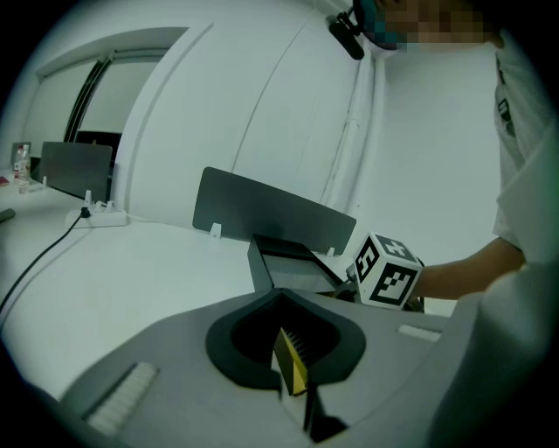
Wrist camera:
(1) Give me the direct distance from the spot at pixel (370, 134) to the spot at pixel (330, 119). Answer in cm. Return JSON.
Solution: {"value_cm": 35.0}
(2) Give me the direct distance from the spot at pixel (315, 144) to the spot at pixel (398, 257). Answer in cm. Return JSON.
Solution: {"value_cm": 70.7}
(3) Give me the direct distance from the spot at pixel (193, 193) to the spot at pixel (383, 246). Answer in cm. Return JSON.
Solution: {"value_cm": 65.2}
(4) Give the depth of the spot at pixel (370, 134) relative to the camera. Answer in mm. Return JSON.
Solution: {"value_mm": 711}
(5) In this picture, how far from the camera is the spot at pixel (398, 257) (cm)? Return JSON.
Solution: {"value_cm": 11.9}
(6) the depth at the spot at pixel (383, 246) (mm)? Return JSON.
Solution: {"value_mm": 141}
